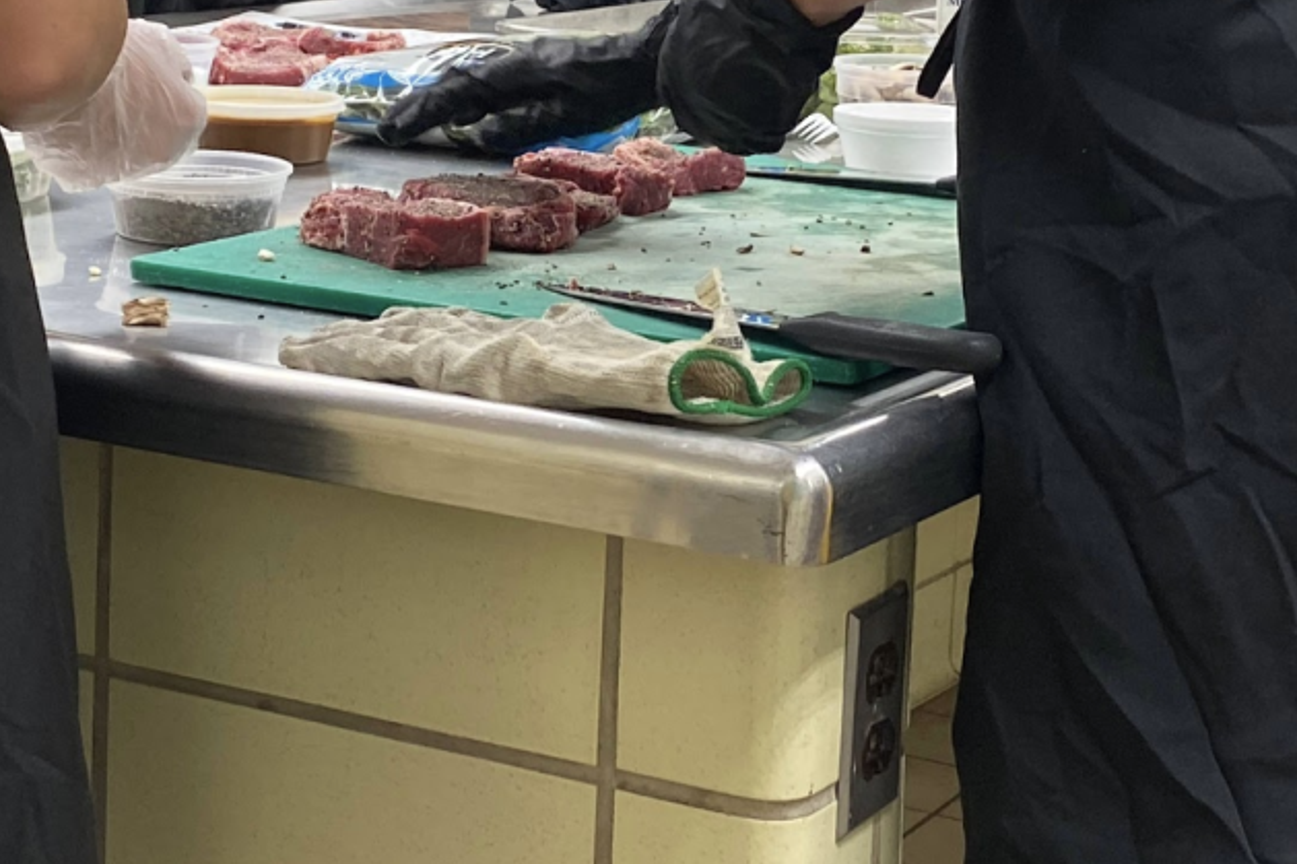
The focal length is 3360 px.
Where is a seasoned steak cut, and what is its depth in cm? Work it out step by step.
Position in the image: (398, 229)
Endpoints: (302, 221), (487, 240)
Size in the image = √((487 - 302)² + (240 - 221)²) = 186 px
True size ≈ 10.6 cm
Distance from the camera = focal length × true size / size in the image = 3360 × 10.6 / 186 = 191.5 cm
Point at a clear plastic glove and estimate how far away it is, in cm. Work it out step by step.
Position in the image: (126, 118)
Endpoints: (56, 180), (190, 64)
Size in the image = √((190 - 56)² + (180 - 64)²) = 177 px
True size ≈ 9.5 cm
Distance from the camera = focal length × true size / size in the image = 3360 × 9.5 / 177 = 180.3 cm
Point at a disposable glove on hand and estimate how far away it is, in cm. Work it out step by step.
Position in the image: (539, 91)
Endpoints: (380, 126), (656, 62)
Size in the image = √((656 - 380)² + (126 - 62)²) = 283 px
True size ≈ 17.3 cm
Distance from the camera = focal length × true size / size in the image = 3360 × 17.3 / 283 = 205.4 cm
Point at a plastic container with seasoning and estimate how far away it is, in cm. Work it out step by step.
Position in the image: (201, 198)
Endpoints: (116, 215), (287, 182)
Size in the image = √((287 - 116)² + (215 - 182)²) = 174 px
True size ≈ 10.4 cm
Distance from the camera = focal length × true size / size in the image = 3360 × 10.4 / 174 = 200.8 cm
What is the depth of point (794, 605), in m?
1.621
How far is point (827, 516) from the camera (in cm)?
157.8
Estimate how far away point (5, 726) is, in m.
1.581
